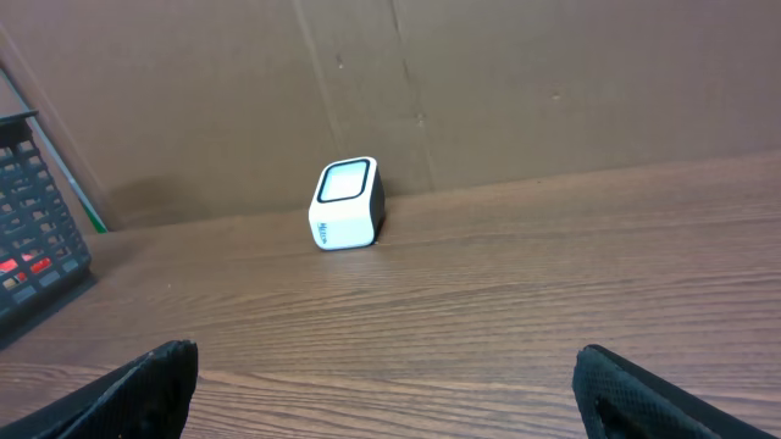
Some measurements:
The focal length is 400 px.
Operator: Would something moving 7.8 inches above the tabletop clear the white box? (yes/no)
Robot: Yes.
